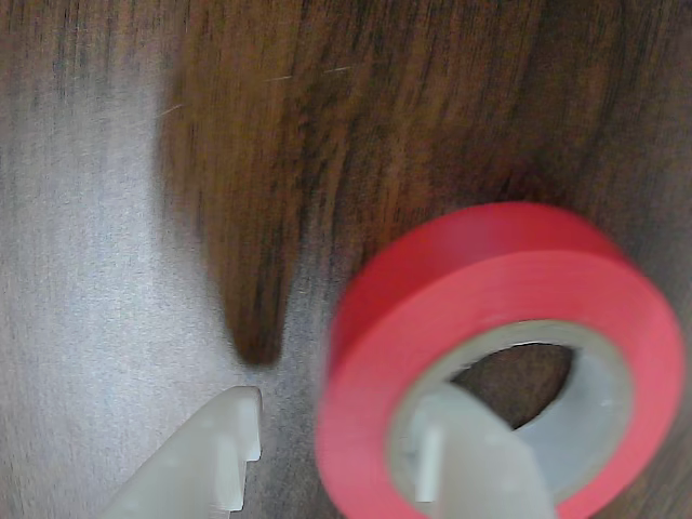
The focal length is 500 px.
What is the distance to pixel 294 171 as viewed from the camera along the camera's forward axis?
0.12 m

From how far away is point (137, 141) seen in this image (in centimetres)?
10.9

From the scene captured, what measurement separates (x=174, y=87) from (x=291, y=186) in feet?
0.12

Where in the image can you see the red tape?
[503, 357]

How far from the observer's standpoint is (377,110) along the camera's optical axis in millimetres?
111

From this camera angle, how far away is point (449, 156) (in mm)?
115

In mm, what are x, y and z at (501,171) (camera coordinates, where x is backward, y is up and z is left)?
(-118, 19, -41)

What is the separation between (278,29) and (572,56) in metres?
0.07

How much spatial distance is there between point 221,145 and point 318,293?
0.147ft

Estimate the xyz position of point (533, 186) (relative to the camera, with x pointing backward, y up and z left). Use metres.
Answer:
(-0.119, 0.015, -0.051)

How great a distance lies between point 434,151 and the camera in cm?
11.5

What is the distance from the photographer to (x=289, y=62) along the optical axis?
107mm

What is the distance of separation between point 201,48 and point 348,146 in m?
0.04

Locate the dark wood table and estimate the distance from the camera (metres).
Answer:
(324, 107), 0.111 metres

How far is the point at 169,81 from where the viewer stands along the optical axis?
0.347 feet

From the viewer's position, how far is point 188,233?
4.66 inches
